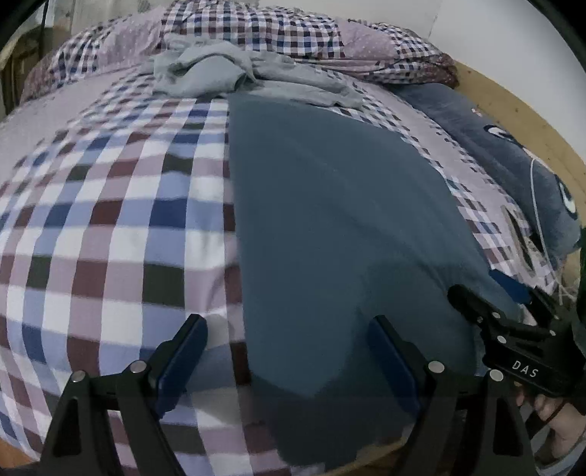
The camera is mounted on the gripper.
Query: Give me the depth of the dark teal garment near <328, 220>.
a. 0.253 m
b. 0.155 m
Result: b.
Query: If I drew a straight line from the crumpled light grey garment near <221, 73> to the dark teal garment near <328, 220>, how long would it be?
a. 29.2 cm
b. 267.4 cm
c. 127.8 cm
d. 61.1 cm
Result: a.
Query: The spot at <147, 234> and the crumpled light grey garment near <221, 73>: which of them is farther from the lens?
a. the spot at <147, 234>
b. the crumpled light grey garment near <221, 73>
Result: b.
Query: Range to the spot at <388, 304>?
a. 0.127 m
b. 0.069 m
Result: a.
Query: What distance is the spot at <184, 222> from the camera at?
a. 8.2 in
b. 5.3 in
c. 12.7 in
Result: b.
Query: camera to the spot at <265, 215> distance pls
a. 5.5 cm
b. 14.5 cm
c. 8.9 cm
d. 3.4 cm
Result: b.
